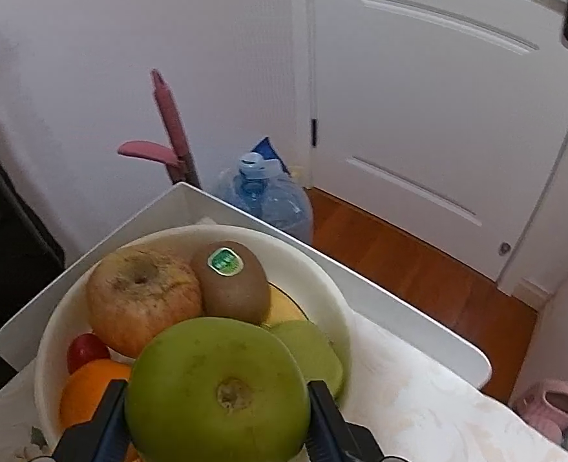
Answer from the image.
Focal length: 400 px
The green apple near 217,407 — depth, in millimeters? The camera is separated from the green apple near 217,407 by 83 millimetres.
At what distance from the camera does the point at 183,305 appear, in millimeters? The z-distance from the camera to the point at 183,305 is 212 millimetres.
Depth check: which is nearer the camera, the point at 406,322 or the point at 466,113? In this photo, of the point at 406,322 and the point at 466,113, the one closer to the camera is the point at 406,322.
Which one is farther, camera-wise: the point at 305,180 or the point at 485,450? Of the point at 305,180 and the point at 485,450, the one farther from the camera is the point at 305,180.
What's the camera's distance to the point at 384,292, in millimeters? The range from the camera to the point at 384,292 is 241 millimetres.
